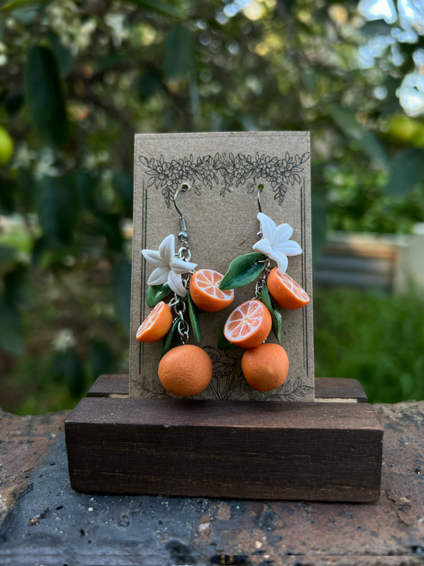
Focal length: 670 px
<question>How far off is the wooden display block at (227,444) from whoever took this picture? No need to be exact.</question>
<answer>21 cm</answer>
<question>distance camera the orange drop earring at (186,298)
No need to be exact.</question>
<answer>22 cm</answer>
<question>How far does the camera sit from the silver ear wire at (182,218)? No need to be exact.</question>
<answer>23 cm</answer>
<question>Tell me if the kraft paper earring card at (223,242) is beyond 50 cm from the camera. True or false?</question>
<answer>false</answer>
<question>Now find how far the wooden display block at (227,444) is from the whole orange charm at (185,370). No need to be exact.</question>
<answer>3 cm</answer>
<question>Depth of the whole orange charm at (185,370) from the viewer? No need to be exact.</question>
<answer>21 cm</answer>
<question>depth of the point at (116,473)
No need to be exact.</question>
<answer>21 cm</answer>
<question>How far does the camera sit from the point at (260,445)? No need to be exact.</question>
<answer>21 cm</answer>
